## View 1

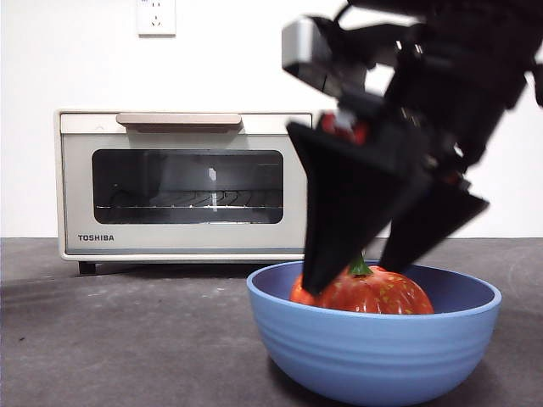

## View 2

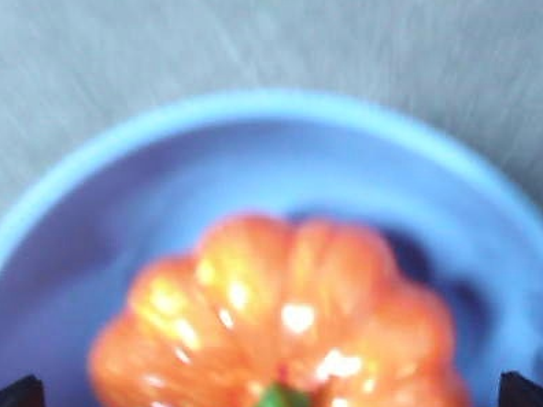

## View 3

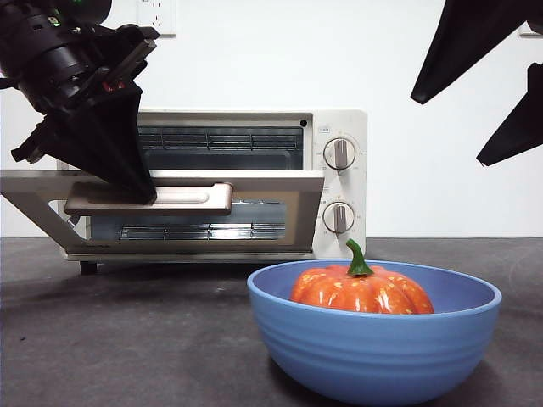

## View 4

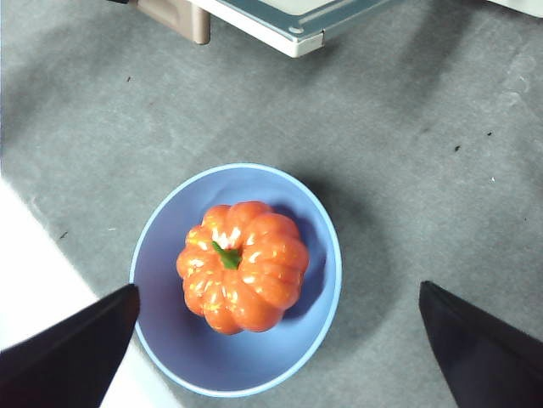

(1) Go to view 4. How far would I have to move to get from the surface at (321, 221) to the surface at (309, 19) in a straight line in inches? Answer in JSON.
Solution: {"result_in": 4.4}
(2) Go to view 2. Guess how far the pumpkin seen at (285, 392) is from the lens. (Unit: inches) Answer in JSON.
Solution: {"result_in": 4.5}
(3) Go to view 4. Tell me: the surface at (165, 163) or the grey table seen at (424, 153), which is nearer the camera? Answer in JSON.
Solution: {"result": "grey table seen at (424, 153)"}
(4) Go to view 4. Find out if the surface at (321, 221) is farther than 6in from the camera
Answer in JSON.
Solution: {"result": true}
